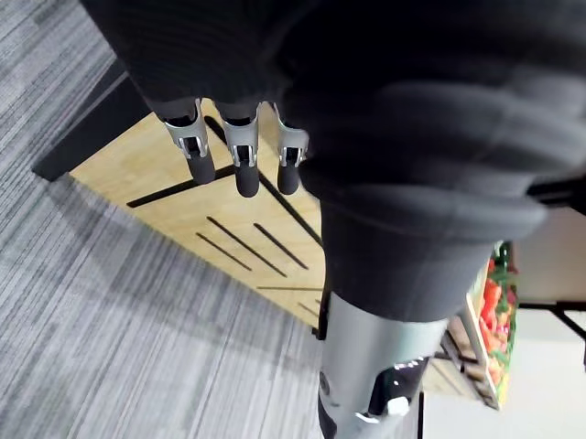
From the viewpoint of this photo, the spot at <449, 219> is 6 centimeters away.
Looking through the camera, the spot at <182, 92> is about 8 centimeters away.
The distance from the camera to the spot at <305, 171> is 8 centimeters.
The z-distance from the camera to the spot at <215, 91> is 8 centimeters.
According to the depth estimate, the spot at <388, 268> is 7 centimeters from the camera.
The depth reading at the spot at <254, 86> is 7 centimeters.
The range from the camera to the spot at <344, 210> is 7 centimeters.
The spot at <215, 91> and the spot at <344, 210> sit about 5 centimeters from each other.
